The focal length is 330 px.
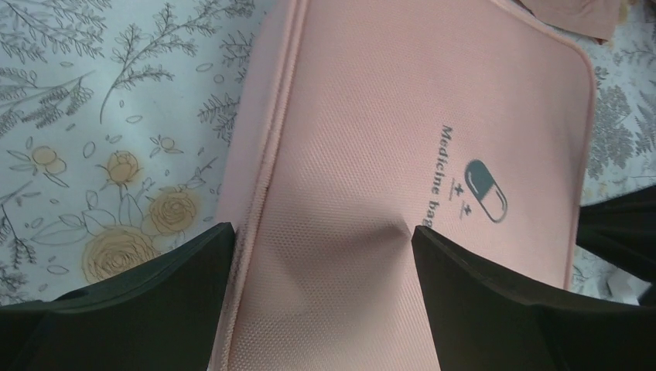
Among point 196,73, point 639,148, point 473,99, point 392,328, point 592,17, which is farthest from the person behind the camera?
point 639,148

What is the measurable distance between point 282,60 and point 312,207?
0.062m

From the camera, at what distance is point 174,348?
3.60 inches

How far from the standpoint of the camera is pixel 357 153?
150mm

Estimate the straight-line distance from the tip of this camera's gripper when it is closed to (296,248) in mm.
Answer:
17

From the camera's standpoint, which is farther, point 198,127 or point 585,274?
point 585,274

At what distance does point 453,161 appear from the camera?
0.578 ft

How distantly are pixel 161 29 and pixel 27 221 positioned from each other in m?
0.136

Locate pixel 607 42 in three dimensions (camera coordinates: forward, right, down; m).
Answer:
(0.414, 0.350, -0.184)

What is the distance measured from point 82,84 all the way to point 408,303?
21.9 cm

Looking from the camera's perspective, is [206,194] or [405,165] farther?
[206,194]

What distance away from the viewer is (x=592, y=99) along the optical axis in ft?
0.772

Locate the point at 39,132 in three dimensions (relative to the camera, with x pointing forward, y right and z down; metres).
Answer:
(0.184, -0.163, -0.032)

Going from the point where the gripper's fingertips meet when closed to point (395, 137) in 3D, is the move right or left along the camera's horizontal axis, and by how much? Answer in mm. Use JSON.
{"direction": "right", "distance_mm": 34}

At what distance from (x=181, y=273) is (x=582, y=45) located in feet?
1.630

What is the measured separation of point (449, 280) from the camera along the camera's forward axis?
4.12 inches

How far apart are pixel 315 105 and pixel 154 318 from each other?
0.326ft

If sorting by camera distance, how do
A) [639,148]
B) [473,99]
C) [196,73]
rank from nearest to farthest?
[473,99] < [196,73] < [639,148]

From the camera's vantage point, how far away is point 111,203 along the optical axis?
0.650ft

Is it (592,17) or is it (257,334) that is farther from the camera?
(592,17)

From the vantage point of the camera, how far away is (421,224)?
165mm

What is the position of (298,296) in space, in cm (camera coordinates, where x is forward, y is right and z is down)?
(13.9, -1.3, 4.5)

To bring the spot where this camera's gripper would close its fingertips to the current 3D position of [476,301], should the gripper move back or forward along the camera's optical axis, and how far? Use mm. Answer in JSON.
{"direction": "back", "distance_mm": 63}

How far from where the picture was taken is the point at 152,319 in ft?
0.262

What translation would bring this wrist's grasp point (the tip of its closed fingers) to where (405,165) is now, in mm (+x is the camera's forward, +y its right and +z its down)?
(12, 39, -30)

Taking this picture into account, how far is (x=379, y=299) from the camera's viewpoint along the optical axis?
0.154m
